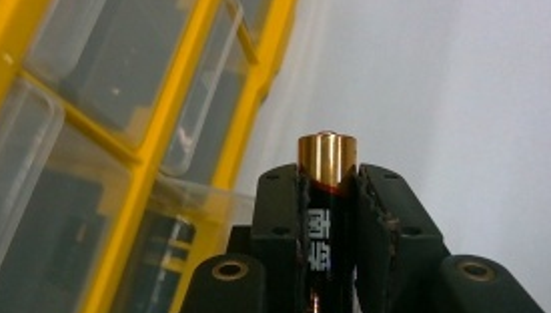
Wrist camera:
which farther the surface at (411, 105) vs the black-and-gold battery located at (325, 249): The surface at (411, 105)
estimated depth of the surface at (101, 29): 181 millimeters
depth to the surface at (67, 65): 152 millimeters
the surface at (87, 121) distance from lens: 176 millimeters
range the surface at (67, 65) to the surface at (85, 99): 27 millimeters
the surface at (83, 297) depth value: 196 millimeters
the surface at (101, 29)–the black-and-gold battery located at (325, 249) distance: 140 millimeters
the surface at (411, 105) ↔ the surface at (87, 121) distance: 235 millimeters
